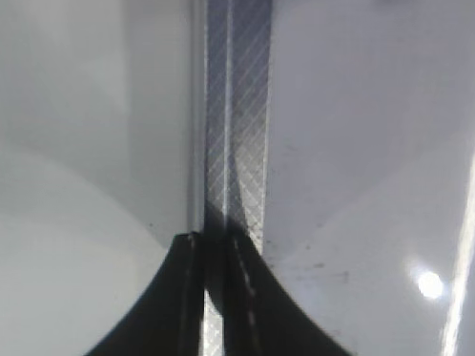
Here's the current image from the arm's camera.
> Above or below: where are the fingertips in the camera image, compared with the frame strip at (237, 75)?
below
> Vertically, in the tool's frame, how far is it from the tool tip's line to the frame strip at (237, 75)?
up 4.8 centimetres
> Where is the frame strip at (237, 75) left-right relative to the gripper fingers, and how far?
right 0.6 centimetres
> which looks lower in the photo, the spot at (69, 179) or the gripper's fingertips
the gripper's fingertips
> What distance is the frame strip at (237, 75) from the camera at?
12.6 centimetres
